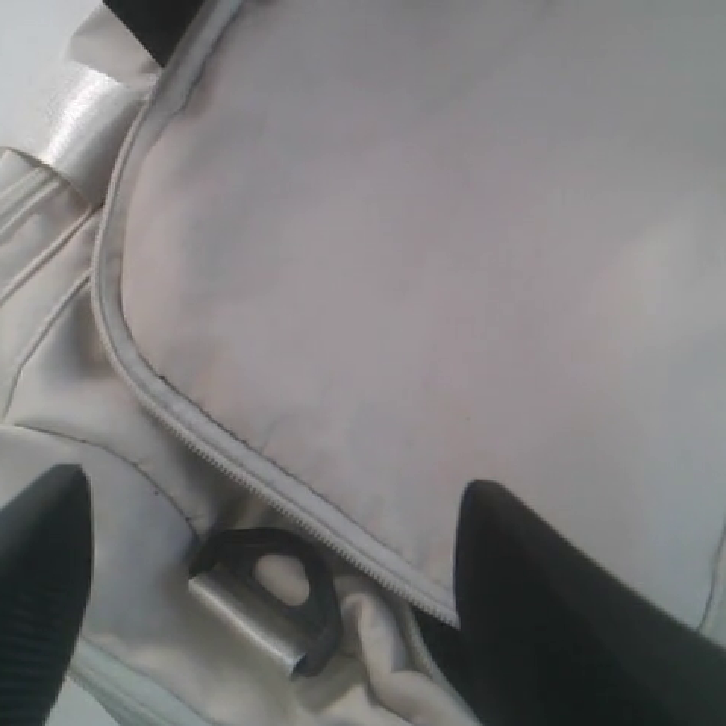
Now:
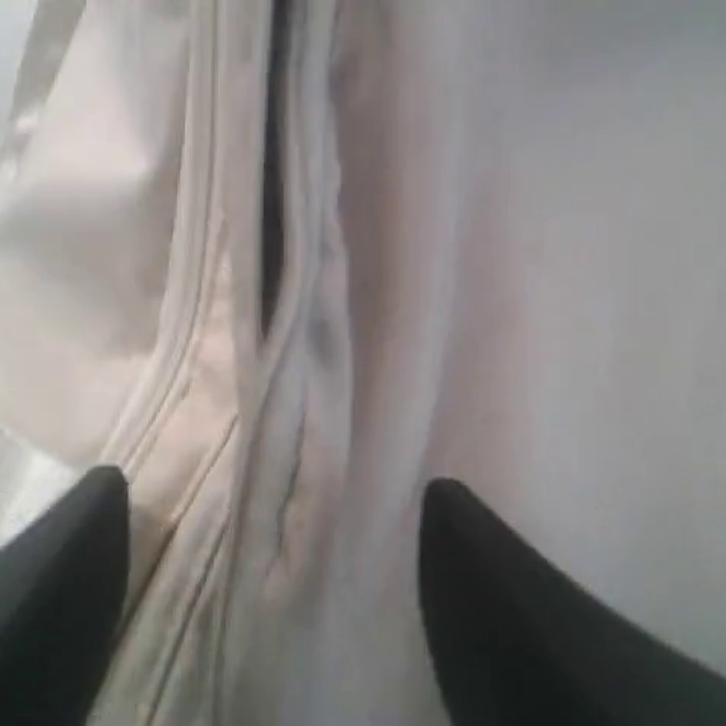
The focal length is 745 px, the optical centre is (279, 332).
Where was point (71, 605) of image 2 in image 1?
on the gripper
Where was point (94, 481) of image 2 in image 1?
on the gripper
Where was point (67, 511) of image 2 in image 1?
on the gripper
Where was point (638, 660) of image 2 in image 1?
on the gripper
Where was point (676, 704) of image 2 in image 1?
on the gripper
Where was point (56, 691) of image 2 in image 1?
on the gripper
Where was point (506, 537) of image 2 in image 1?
on the gripper
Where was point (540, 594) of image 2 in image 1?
on the gripper
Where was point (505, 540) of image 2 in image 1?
on the gripper
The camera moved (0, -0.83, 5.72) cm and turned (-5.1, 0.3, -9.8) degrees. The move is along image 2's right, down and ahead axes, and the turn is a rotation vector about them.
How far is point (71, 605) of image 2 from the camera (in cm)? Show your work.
Match in image 1: it moves with the camera, so can't triangulate
Depth ≈ 9.0 cm
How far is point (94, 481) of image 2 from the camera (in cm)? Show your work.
Match in image 1: it moves with the camera, so can't triangulate
Depth ≈ 10.7 cm
